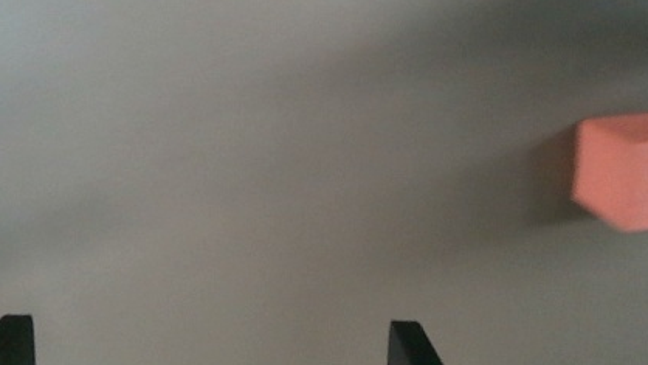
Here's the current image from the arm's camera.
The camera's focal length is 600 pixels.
**Question:** Of the gripper's right or left sides in the wrist camera view, which one has the small matte orange foam cube near (645, 166)?
**Answer:** right

**Question:** Hit the small matte orange foam cube near (645, 166) from its left side, as seen in the image: would it move toward the picture's middle?
**Answer:** no

